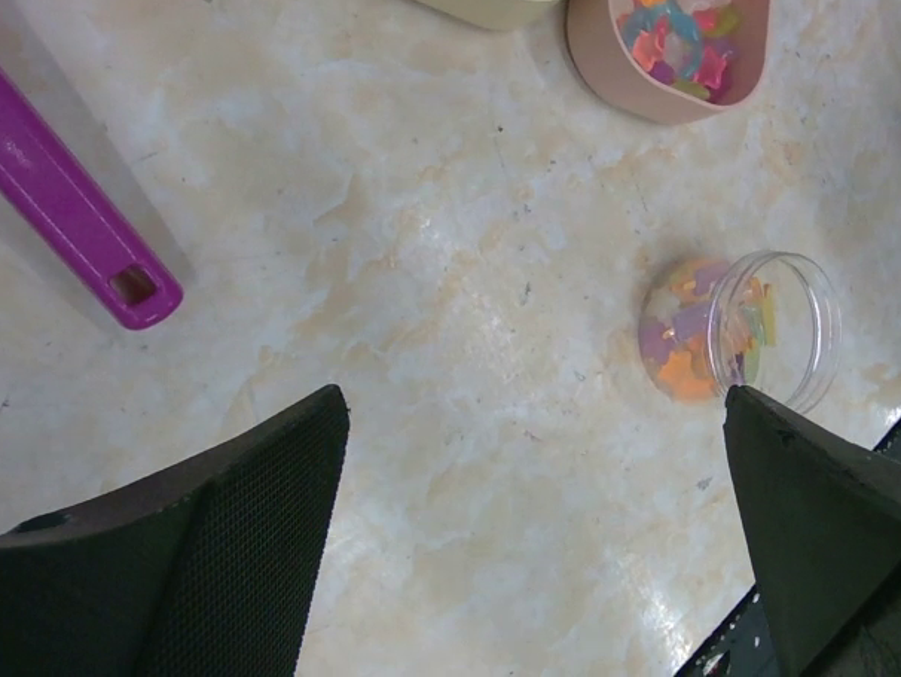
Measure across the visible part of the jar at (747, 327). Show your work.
Actual span ≈ 10.3 cm
Opposite edges: (641, 318), (839, 336)
Span in the image = √((839 − 641)² + (336 − 318)²) = 199 px
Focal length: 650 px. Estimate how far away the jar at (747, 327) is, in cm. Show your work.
Distance from the camera = focal length × actual span ÷ span in the image = 650 × 10.3 ÷ 199 = 33.6 cm
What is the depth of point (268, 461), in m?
0.103
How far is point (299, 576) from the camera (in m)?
0.117
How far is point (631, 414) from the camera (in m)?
0.343
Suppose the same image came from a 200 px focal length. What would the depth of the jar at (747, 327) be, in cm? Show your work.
Distance from the camera = focal length × actual span ÷ span in the image = 200 × 10.3 ÷ 199 = 10.4 cm
